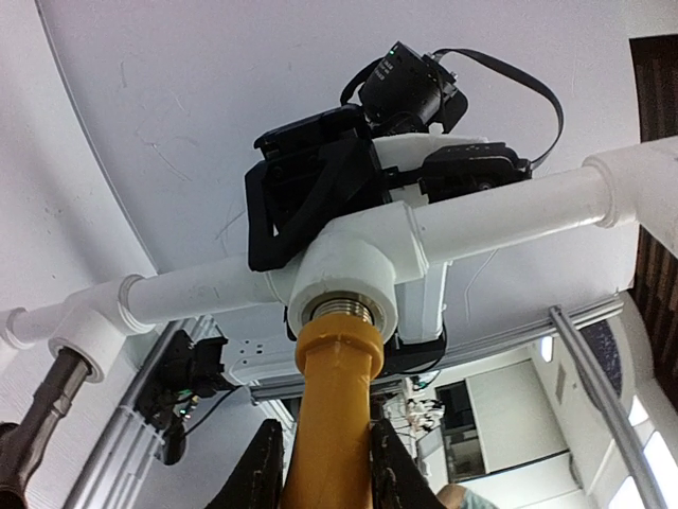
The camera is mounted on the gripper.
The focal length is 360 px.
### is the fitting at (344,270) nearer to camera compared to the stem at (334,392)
no

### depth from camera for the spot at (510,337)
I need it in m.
0.685m

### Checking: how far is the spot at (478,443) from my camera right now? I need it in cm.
390.2cm

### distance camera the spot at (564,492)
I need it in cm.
283.3cm

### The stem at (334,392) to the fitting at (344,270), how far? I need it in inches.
1.7in

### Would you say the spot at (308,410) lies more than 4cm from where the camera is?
yes

